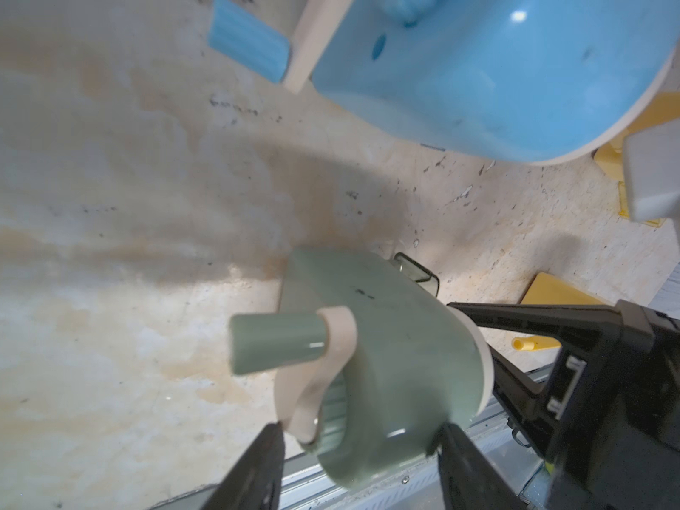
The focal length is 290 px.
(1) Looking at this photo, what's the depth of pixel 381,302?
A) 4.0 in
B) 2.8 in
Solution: A
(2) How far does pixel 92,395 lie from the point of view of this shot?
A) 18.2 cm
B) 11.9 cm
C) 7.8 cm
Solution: B
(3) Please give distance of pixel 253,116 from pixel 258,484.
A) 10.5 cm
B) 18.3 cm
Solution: A
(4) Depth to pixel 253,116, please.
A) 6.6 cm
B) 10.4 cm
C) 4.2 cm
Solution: B
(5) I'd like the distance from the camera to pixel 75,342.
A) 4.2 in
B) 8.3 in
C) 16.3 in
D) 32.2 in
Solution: A
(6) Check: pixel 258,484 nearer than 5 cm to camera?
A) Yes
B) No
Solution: B
